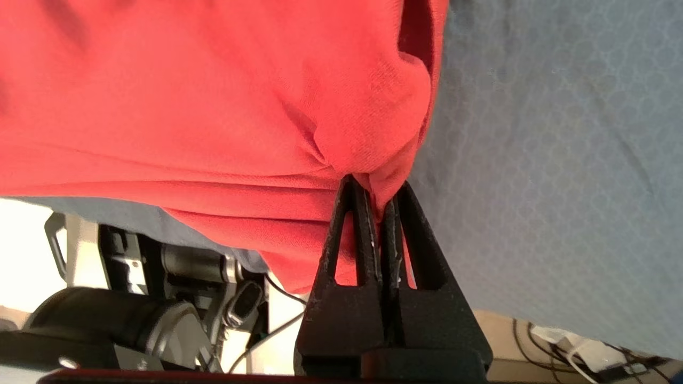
A string stretched from the spot at (x=254, y=139) to the spot at (x=577, y=196) would measure 13.6 centimetres.
In camera coordinates, the spot at (x=74, y=161) has a depth of 16.7 centimetres.
The range from the camera to the spot at (x=569, y=272) is 16.1 centimetres.
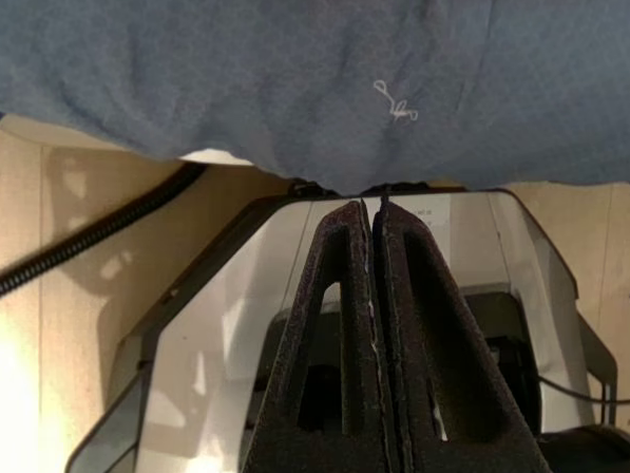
A string stretched from the spot at (x=554, y=71) to the spot at (x=196, y=355) would measure 37.1 centimetres.
In camera coordinates, the spot at (x=196, y=355) has a depth of 55.6 centimetres.
The range from the camera to the spot at (x=554, y=71) is 28.8 centimetres.
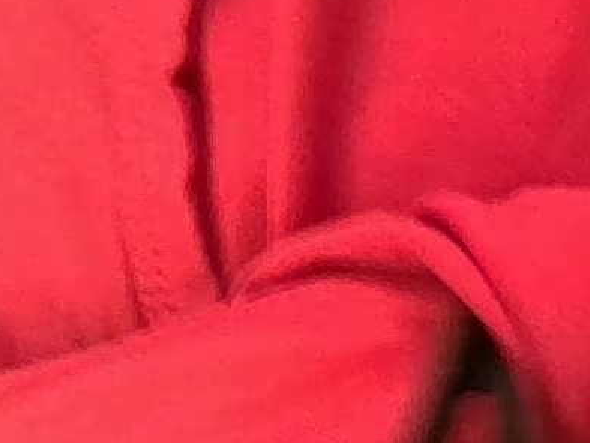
A string stretched from the spot at (x=182, y=102) to the spot at (x=11, y=45) would measure 3.3 centimetres.
In camera coordinates, the spot at (x=437, y=275) has a depth of 13.3 centimetres.
The range from the camera to the spot at (x=182, y=102) is 15.4 centimetres.
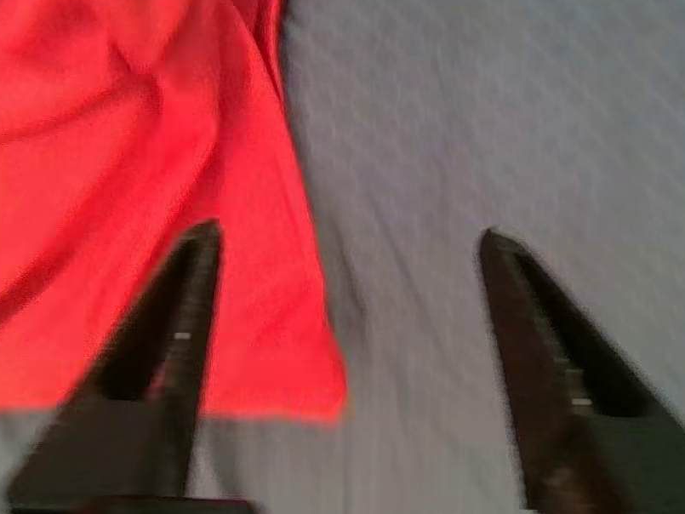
A string stretched from the spot at (x=276, y=158) to the spot at (x=48, y=255) would measure 8.5 centimetres.
In camera coordinates, the spot at (x=48, y=255) has a depth of 18.1 centimetres.
The range from the camera to the spot at (x=14, y=282) is 18.2 centimetres.
